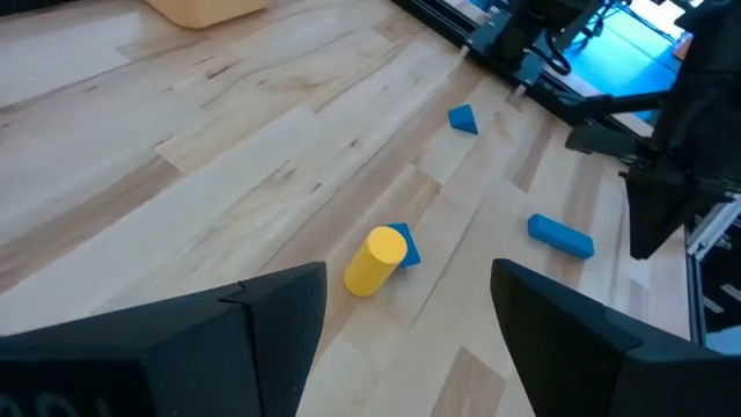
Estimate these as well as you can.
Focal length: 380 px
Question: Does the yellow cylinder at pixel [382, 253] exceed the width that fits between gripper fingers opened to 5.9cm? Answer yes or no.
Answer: no

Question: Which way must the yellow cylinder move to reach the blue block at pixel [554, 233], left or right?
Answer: right

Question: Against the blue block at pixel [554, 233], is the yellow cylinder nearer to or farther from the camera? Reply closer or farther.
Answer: closer

